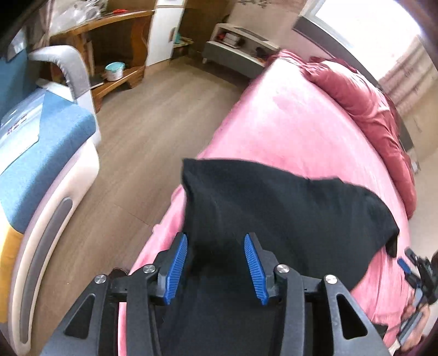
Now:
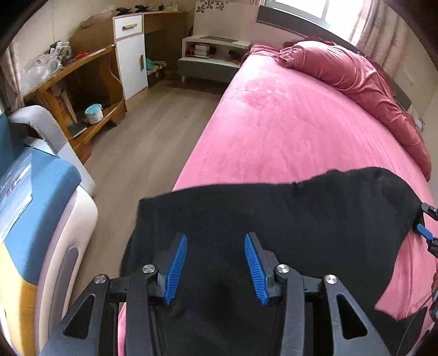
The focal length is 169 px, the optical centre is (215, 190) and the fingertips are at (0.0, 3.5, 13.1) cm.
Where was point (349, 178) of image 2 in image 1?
[347, 189]
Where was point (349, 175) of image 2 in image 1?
[347, 186]
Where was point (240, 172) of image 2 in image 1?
[269, 159]
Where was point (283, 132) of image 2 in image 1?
[301, 137]
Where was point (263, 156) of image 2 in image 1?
[285, 152]
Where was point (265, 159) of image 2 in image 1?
[287, 155]
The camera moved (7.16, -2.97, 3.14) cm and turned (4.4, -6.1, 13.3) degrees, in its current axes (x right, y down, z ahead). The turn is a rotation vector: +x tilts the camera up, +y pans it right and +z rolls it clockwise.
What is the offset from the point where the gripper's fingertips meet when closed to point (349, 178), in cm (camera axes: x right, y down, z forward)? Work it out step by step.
Same point in image 1: (347, 189)
Lens distortion: too large to triangulate
Estimated depth ~ 18.9 cm
Right of the camera ~ 19.7 cm
Down from the camera ~ -1.8 cm
Offset = (right, down, depth) - fingertips = (19.7, -1.8, 18.9) - (0.0, 3.5, 13.1) = (19.7, -5.3, 5.8) cm
If I closed now, would that point be between the fingertips? no
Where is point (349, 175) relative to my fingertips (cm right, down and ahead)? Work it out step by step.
Same point in image 1: (347, 186)
Lens distortion: too large to triangulate
Estimated depth ~ 19.2 cm
Right of the camera ~ 19.9 cm
Down from the camera ~ -2.2 cm
Offset = (right, down, depth) - fingertips = (19.9, -2.2, 19.2) - (0.0, 3.5, 13.1) = (19.9, -5.7, 6.1) cm
If I closed now, would that point be between the fingertips? no
